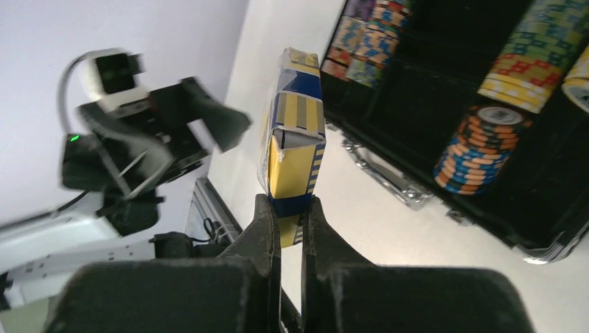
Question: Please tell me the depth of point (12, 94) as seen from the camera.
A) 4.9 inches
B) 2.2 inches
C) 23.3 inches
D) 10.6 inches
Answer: C

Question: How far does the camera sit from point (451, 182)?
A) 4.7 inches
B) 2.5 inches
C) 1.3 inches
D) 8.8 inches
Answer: D

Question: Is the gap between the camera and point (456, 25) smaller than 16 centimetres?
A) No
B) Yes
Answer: A

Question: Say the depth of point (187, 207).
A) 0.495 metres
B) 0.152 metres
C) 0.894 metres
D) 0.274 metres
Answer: C

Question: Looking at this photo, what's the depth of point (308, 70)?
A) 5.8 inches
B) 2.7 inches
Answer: A

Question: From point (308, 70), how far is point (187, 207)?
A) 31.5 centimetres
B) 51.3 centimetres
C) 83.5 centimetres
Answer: C

